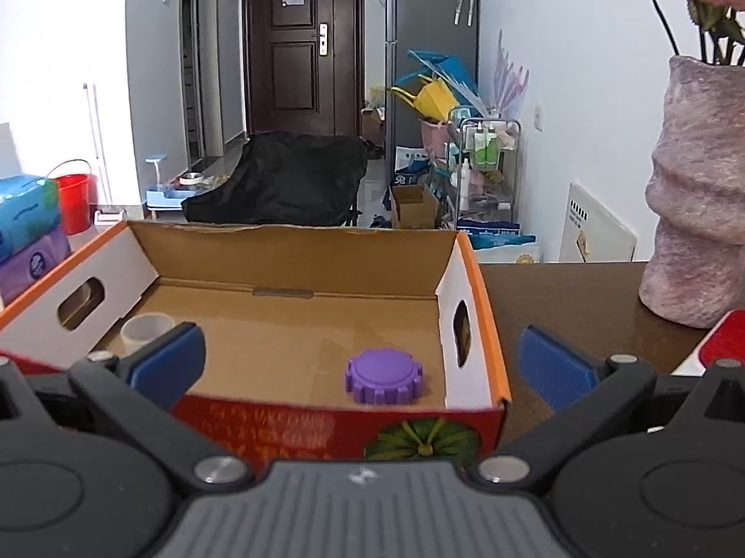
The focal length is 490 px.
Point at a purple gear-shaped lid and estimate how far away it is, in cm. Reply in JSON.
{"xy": [383, 377], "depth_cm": 31.2}
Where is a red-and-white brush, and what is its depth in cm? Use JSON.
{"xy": [727, 340], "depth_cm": 30.1}
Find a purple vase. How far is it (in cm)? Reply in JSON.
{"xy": [711, 200], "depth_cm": 32.6}
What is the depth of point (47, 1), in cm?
219.2
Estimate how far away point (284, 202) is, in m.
1.668
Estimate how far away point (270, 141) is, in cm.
169.8
